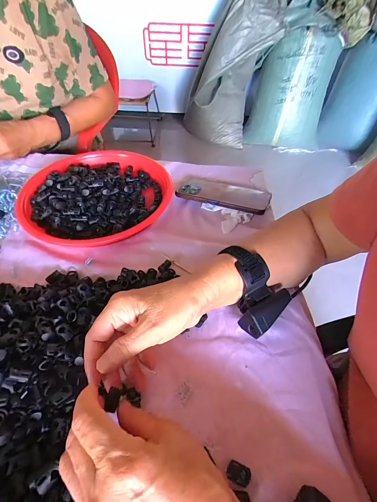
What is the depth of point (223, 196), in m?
0.475
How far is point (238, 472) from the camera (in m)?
0.231
